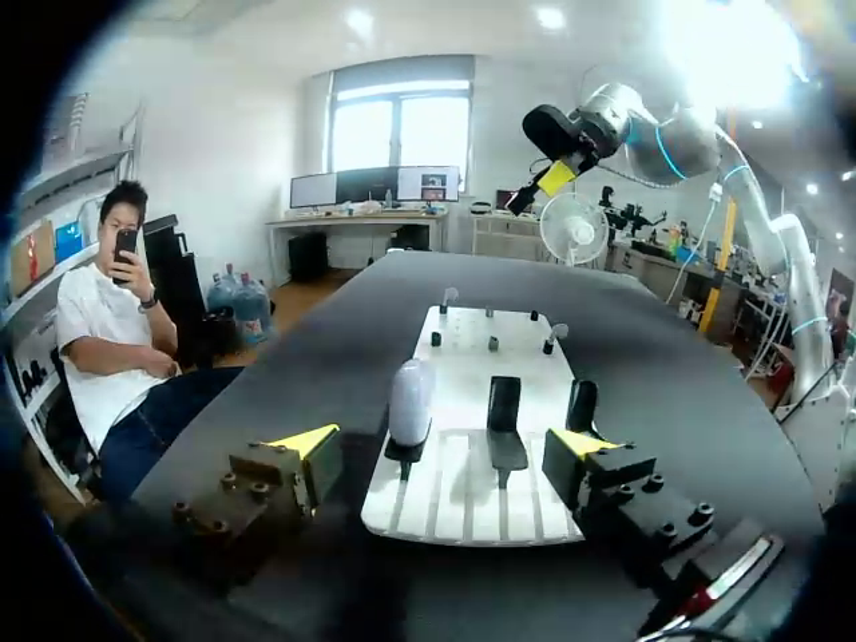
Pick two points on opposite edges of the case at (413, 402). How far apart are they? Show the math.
Real span ≈ 2.3 cm
Endpoints: (389, 401), (430, 404)
Apparent span = √((430 - 389)² + (404 - 401)²) = 41 px
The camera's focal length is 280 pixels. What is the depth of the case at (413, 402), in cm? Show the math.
Depth = focal length · real span / apparent span = 280 · 2.3 / 41 = 15.7 cm
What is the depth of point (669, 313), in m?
0.439
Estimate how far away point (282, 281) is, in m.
2.672
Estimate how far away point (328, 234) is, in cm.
290.9
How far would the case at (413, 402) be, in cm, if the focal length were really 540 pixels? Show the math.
Depth = focal length · real span / apparent span = 540 · 2.3 / 41 = 30.3 cm
